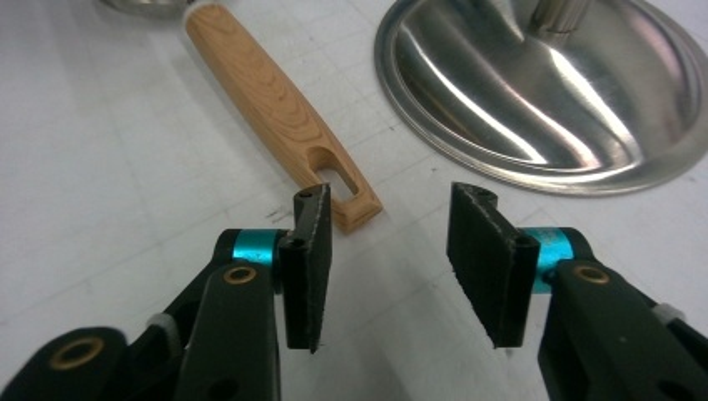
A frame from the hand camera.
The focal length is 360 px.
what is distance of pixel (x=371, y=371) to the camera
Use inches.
4.1 inches

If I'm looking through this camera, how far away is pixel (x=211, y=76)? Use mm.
164 millimeters

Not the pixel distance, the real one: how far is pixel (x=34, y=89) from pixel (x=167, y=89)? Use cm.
6.1 centimeters

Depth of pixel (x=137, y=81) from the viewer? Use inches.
6.5 inches

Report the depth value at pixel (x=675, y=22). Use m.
0.172 meters

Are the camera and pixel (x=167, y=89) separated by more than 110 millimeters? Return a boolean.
true

